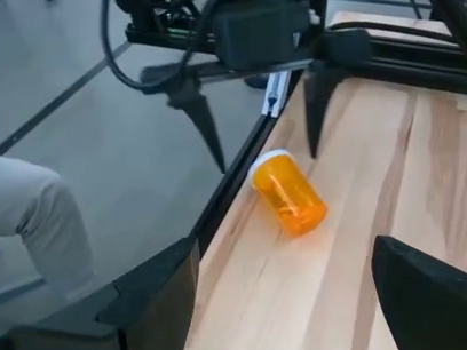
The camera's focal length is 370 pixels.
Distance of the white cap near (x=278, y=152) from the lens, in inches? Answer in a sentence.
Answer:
Looking through the camera, the white cap near (x=278, y=152) is about 12.7 in away.
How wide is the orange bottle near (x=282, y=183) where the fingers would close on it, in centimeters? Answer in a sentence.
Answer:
Side to side, the width of the orange bottle near (x=282, y=183) is about 3.7 cm.
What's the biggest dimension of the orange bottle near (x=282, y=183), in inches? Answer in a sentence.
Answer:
The true length of the orange bottle near (x=282, y=183), not its pixel size, is 3.0 in.
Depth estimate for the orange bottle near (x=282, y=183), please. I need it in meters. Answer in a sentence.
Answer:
The distance between the lens and the orange bottle near (x=282, y=183) is 0.307 m.
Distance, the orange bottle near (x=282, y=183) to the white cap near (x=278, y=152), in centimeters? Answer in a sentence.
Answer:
The estimated distance from the white cap near (x=278, y=152) to the orange bottle near (x=282, y=183) is 3.1 cm.
